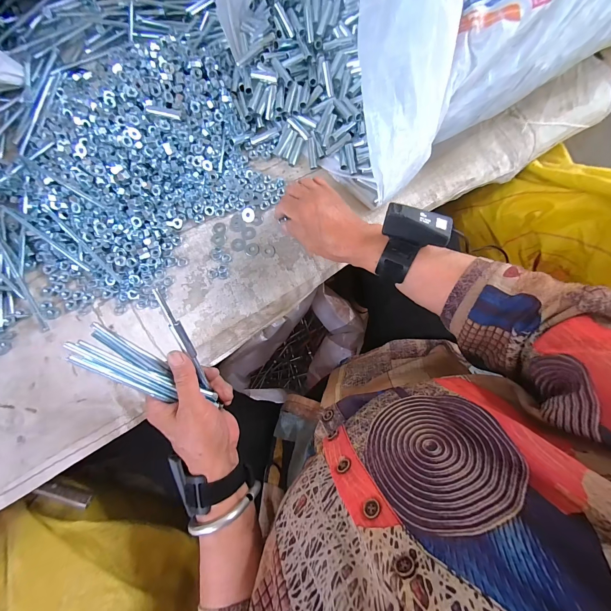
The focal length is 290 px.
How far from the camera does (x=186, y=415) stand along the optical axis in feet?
0.923

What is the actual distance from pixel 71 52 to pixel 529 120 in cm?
69.4

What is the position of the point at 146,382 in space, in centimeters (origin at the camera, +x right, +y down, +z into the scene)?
(-15.7, 7.6, 29.0)

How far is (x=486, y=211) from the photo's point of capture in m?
0.532

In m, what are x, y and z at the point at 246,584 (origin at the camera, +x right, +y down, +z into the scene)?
(-0.055, 0.258, 0.271)

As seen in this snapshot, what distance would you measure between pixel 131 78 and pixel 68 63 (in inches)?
5.21

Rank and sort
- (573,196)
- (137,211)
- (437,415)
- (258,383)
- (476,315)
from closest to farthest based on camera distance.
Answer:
(437,415) → (476,315) → (137,211) → (573,196) → (258,383)

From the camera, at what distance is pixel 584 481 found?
0.155 m

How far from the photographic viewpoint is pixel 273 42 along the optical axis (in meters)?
0.407

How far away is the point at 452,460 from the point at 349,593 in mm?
111

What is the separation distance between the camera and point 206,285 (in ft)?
1.317

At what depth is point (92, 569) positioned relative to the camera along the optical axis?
13.11 inches

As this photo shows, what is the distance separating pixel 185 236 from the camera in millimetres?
408

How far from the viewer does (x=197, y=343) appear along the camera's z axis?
0.383m

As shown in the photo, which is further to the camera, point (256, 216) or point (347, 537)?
point (256, 216)

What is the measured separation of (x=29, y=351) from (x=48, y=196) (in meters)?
0.196

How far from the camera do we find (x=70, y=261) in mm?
380

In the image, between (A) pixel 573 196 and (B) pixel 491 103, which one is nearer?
(B) pixel 491 103

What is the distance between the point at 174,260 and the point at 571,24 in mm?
554

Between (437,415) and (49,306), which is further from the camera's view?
(49,306)

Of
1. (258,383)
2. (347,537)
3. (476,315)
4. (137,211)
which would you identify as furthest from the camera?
(258,383)

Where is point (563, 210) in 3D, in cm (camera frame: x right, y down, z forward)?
(43.0, -15.9, 48.9)

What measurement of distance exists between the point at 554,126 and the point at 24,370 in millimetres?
813
